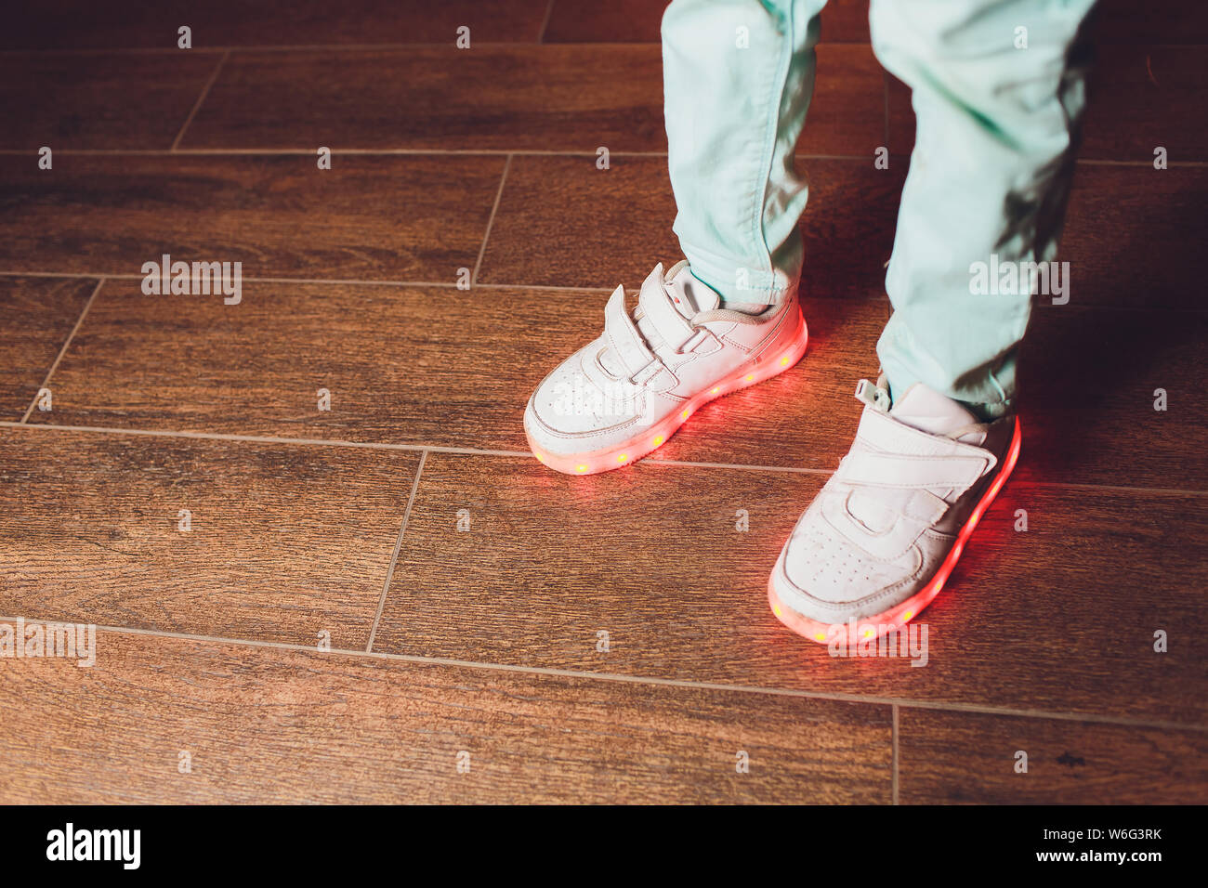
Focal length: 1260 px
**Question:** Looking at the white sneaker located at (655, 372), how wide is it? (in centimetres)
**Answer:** around 9.1 centimetres

